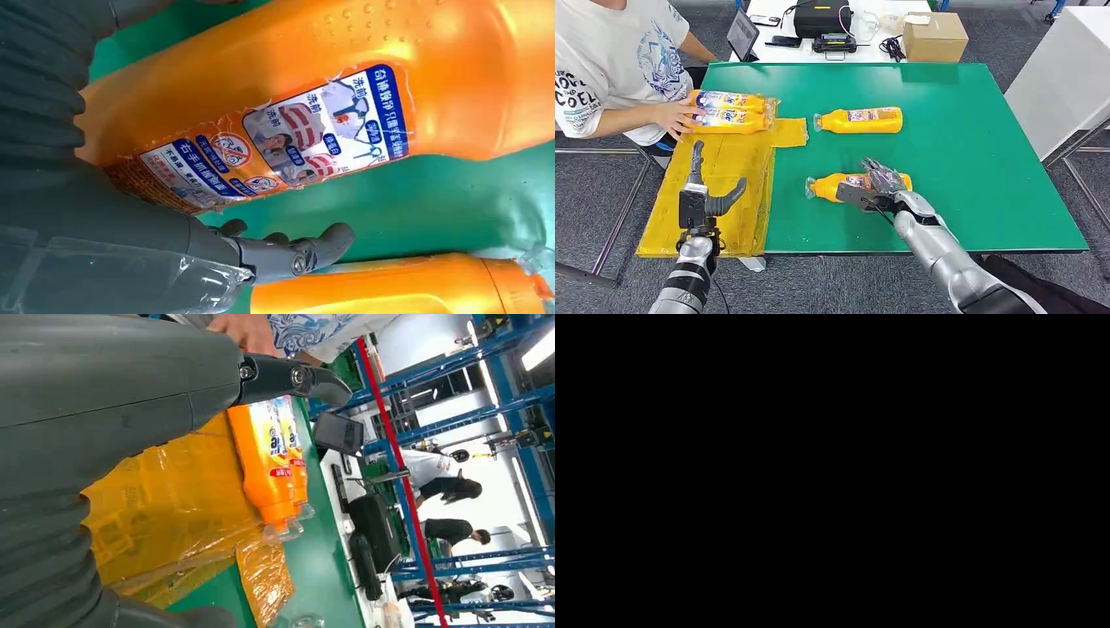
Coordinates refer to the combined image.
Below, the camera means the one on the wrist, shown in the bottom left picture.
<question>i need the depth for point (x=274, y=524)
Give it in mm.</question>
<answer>About 439 millimetres.</answer>
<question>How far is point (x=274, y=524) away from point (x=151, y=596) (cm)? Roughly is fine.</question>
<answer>About 22 centimetres.</answer>
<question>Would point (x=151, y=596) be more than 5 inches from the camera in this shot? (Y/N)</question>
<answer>Y.</answer>
